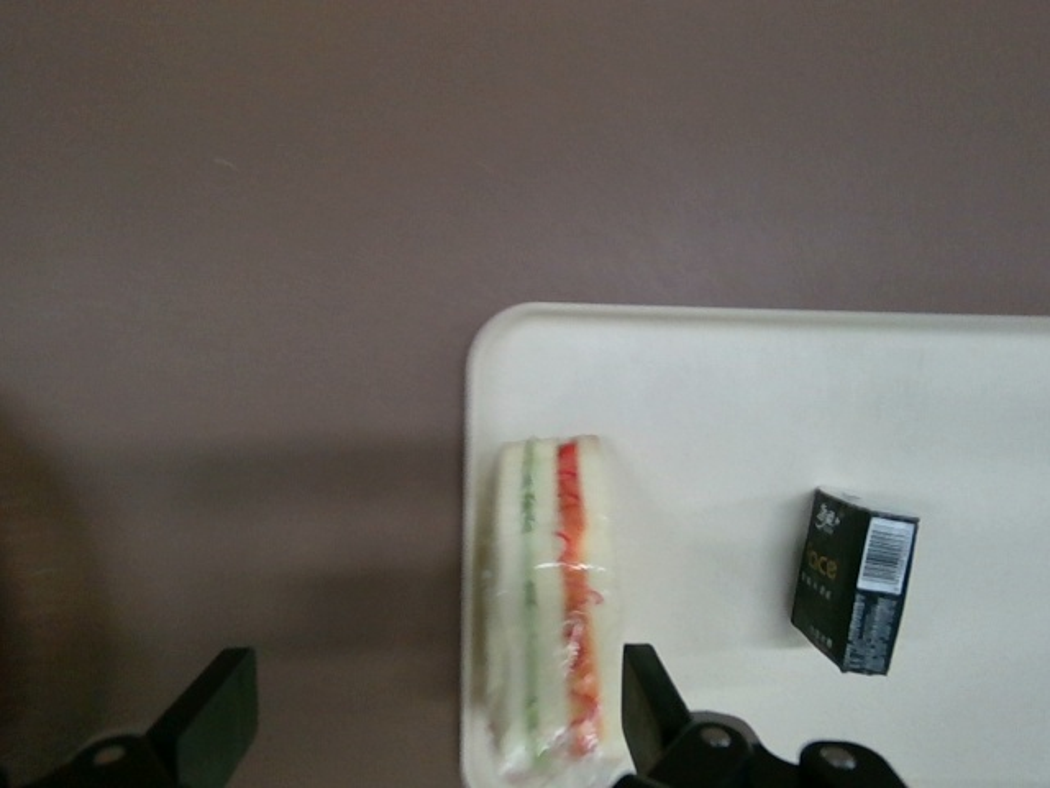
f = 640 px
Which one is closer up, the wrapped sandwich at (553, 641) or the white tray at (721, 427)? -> the wrapped sandwich
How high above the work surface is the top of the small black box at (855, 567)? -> 2.0 in
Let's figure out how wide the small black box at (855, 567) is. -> 1.9 in
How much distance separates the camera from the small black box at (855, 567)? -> 11.2 in
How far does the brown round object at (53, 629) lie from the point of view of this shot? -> 12.7 in
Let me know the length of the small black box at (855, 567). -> 2.9 in
